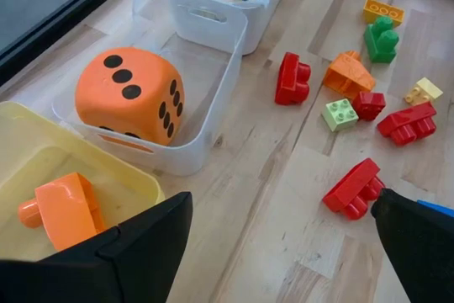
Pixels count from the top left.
To be in the horizontal centre of the wrist-camera image, the small green block at pixel (x=340, y=116) would need to be nudged to the left.
The translation of the orange block at pixel (x=350, y=79) that puts it where the small green block at pixel (x=340, y=116) is, in camera coordinates, is 1.7 centimeters to the left, 5.0 centimeters down and 1.6 centimeters back.
